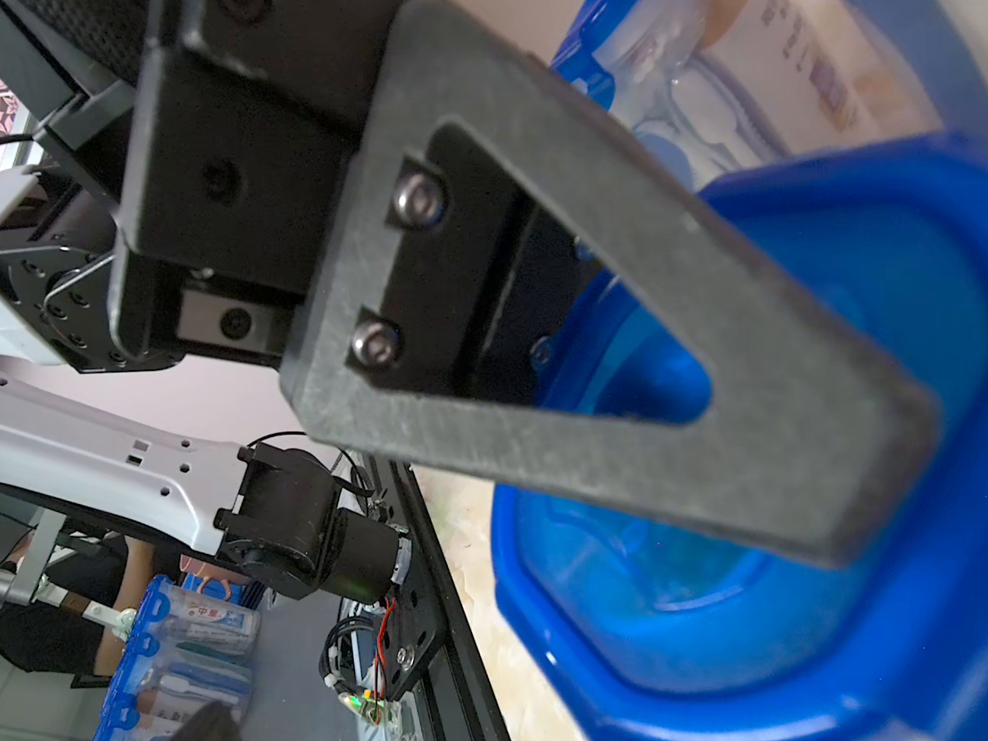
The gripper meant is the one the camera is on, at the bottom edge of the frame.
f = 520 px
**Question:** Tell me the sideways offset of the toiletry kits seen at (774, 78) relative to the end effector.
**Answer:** Should be 12.3 cm to the right.

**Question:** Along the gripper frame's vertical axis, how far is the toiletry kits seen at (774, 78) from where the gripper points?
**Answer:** The gripper should go 11.0 cm up.

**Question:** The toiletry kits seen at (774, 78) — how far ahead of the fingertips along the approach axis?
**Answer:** 17.0 cm along the approach axis.

